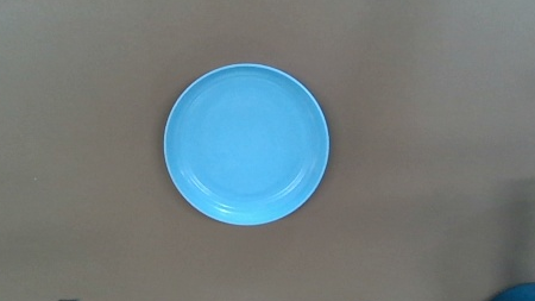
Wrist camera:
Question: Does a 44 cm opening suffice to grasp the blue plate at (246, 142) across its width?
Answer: Yep.

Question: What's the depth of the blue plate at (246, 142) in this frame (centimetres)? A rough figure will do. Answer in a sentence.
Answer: It's about 58 cm away.

